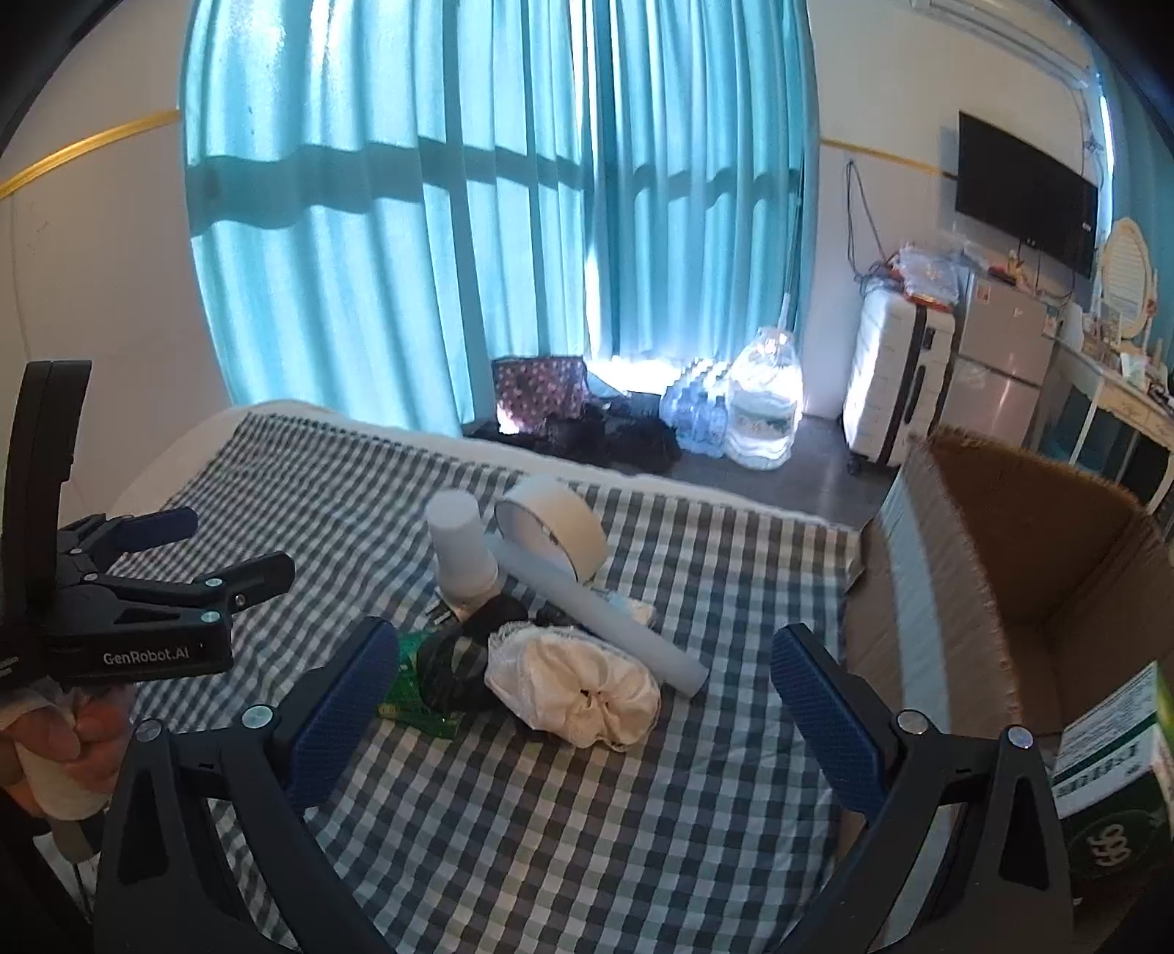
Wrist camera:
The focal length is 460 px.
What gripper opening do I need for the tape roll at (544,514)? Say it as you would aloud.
three inches
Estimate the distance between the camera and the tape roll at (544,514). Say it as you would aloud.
eleven inches
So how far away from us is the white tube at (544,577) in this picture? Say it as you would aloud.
eleven inches
